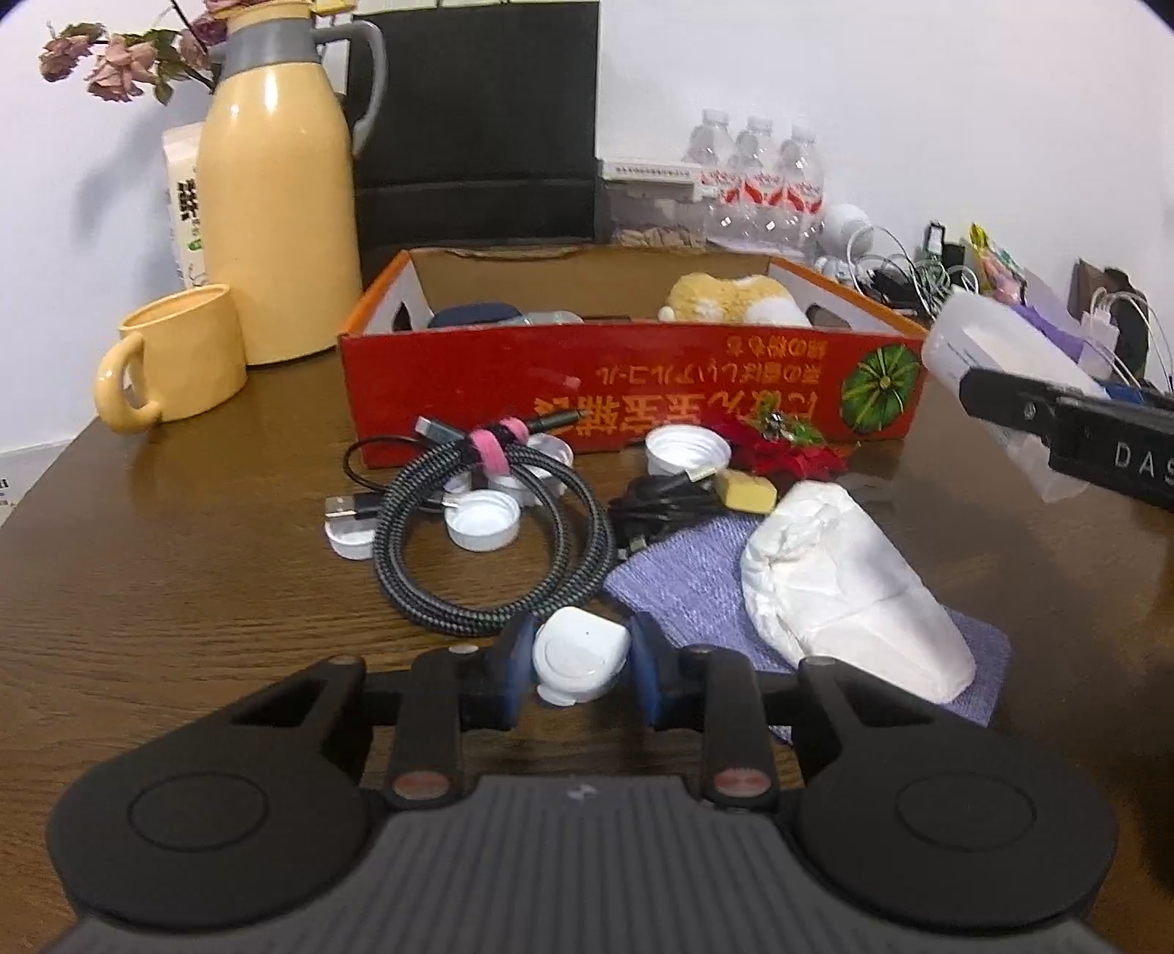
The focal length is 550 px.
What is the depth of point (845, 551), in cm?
19.6
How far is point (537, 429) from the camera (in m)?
0.23
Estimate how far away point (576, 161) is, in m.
0.47
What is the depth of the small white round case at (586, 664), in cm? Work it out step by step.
Physical size ≈ 2.2 cm
Endpoints: (533, 644), (616, 676)
Size in pixels = sqrt((616 - 533)^2 + (676 - 644)^2) = 89 px
Distance = focal length * physical size / size in pixels = 550 * 2.2 / 89 = 13.6 cm
